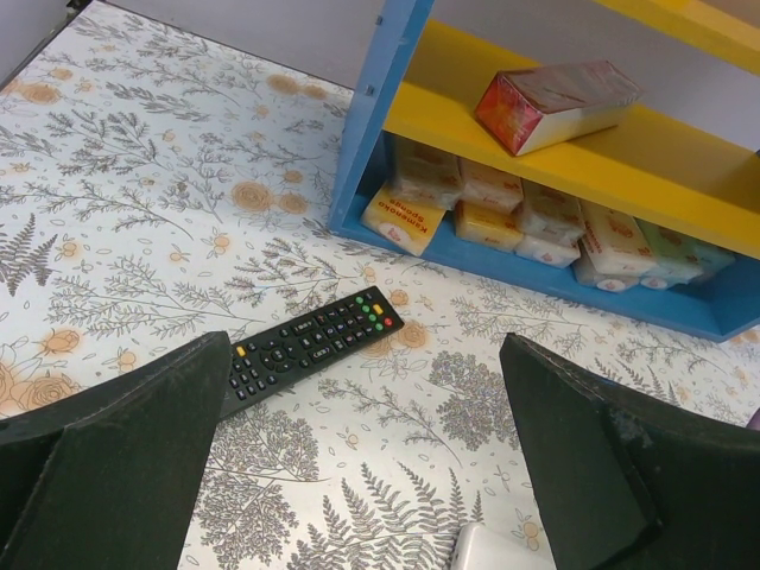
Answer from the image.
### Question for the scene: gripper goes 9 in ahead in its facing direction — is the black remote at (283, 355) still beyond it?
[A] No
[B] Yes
A

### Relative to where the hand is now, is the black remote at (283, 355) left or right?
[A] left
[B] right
A

